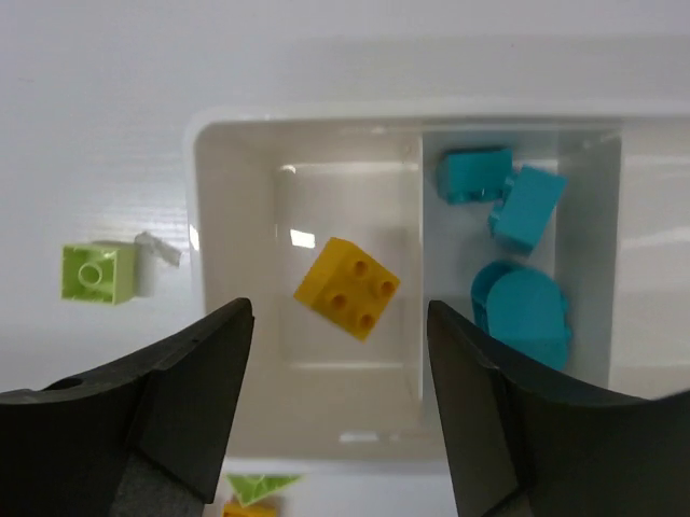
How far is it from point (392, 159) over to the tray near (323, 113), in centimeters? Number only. 9
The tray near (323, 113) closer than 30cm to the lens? yep
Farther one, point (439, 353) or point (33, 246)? point (33, 246)
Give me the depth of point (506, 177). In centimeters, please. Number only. 21
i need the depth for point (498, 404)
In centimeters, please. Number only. 7
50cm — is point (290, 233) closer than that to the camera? yep
